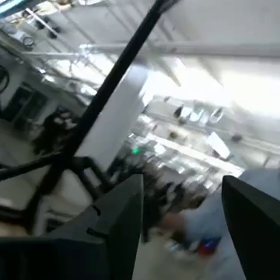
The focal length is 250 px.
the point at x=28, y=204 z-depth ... 75 centimetres
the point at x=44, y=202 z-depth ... 75 centimetres
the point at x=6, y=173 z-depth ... 72 centimetres
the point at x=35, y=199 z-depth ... 75 centimetres
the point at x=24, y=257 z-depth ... 4 centimetres
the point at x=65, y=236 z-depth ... 6 centimetres
